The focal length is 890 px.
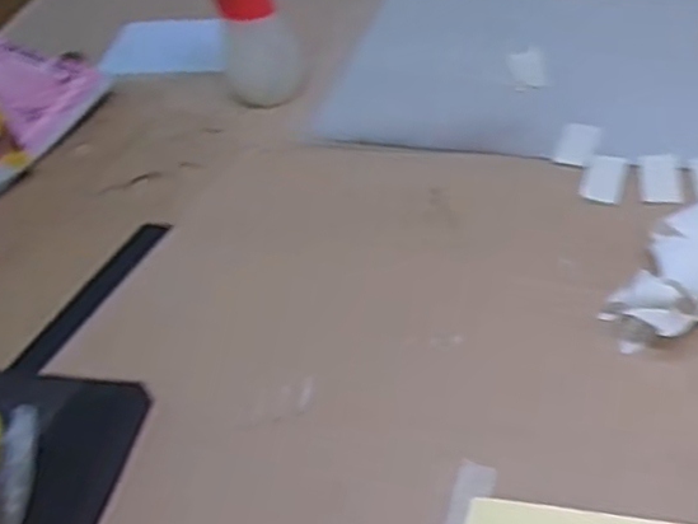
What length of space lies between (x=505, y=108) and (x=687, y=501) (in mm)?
404

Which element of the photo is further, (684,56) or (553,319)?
(684,56)

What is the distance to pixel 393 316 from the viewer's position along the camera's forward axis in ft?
2.116

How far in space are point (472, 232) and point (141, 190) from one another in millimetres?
288

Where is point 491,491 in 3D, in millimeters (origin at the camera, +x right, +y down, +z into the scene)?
(92, 143, 552)

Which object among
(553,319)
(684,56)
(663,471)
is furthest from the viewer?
(684,56)

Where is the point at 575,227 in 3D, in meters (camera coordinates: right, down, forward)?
(0.180, -0.027, 0.675)

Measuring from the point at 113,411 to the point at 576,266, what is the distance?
332 mm

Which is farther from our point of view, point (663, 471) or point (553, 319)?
point (553, 319)

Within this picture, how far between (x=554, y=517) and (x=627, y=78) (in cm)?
42.6

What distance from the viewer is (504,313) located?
0.633m

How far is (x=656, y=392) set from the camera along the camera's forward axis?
1.859 feet

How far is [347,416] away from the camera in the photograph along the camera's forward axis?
2.014 ft

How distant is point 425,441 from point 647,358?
16.0cm

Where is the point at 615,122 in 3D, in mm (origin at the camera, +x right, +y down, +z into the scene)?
(238, -123, 752)

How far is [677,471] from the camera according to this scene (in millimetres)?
530

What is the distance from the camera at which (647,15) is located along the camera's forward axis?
32.30 inches

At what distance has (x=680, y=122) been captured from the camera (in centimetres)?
73.4

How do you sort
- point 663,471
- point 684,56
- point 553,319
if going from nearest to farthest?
1. point 663,471
2. point 553,319
3. point 684,56

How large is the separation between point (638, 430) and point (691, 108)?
32.9cm

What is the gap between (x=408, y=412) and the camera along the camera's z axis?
602 mm

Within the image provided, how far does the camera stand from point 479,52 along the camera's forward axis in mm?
838
